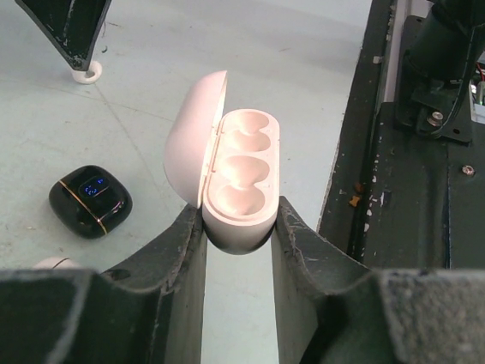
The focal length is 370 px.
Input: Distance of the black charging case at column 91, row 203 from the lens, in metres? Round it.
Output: Roughly 0.24 metres from the viewpoint.
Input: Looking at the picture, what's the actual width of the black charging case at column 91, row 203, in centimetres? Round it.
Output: roughly 5 centimetres
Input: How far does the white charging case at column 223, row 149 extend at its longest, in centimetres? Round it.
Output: It comes to about 6 centimetres.
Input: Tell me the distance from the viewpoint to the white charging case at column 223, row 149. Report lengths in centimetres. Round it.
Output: I'd say 13 centimetres.
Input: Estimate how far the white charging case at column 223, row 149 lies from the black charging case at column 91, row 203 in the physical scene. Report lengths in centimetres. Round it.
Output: About 15 centimetres apart.
